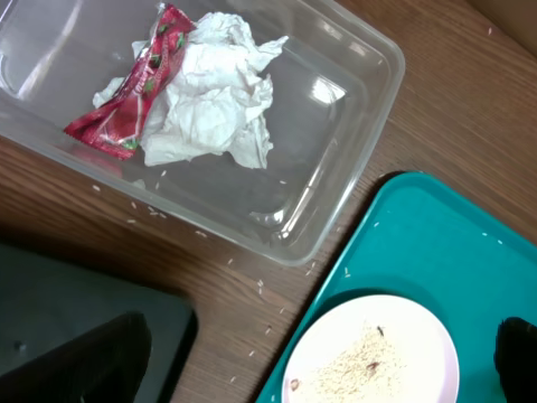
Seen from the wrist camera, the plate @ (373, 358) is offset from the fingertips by 5.0cm right.
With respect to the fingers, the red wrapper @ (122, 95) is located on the left.
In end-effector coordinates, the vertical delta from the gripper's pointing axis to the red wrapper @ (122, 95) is 2.3cm up.
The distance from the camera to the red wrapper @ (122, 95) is 28.0cm.
